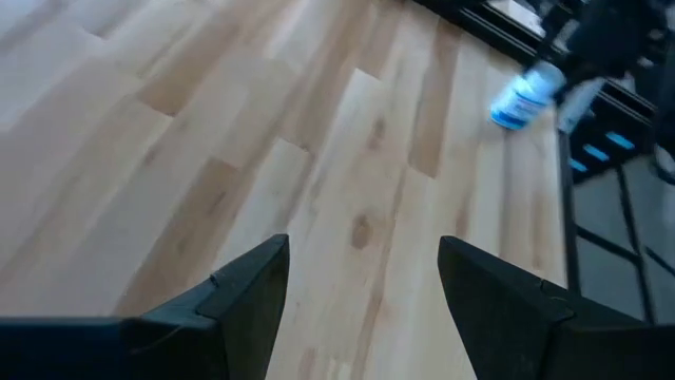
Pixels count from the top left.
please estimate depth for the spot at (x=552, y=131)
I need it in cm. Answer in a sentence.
The spot at (x=552, y=131) is at a depth of 50.8 centimetres.
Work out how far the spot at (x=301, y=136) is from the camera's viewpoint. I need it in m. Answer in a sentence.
Relative to the camera, the spot at (x=301, y=136) sits at a depth of 0.343 metres.
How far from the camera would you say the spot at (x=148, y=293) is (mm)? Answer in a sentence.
The spot at (x=148, y=293) sits 240 millimetres from the camera.
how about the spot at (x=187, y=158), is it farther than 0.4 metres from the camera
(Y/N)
N
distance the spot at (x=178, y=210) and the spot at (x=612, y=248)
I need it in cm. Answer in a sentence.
The Euclidean distance from the spot at (x=178, y=210) to the spot at (x=612, y=248) measures 219.2 centimetres.
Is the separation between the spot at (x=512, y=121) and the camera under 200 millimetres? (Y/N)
N
